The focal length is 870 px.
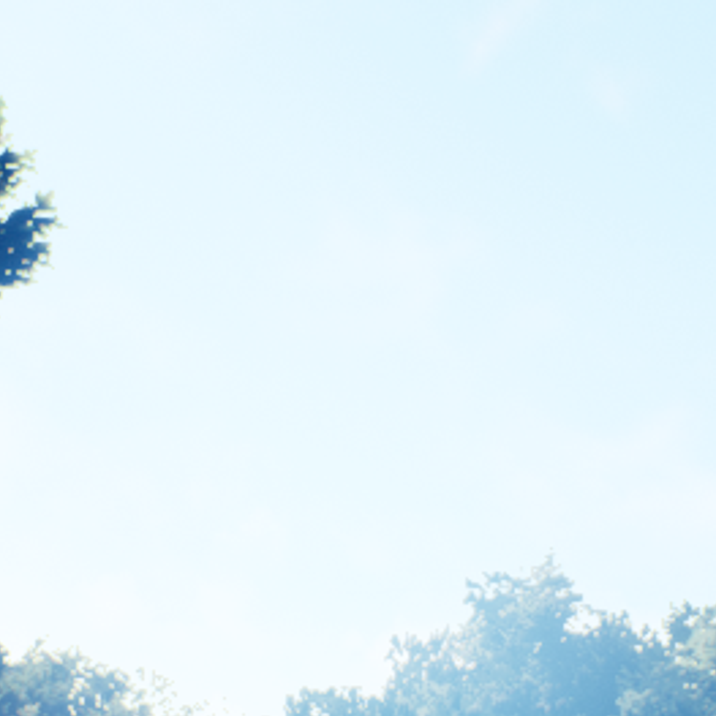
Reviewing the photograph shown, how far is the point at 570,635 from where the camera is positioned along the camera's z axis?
40395 mm

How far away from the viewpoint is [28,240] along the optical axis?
18611mm

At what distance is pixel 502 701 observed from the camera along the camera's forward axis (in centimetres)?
3754

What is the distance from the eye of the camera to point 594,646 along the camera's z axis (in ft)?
126

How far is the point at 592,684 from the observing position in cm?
3486
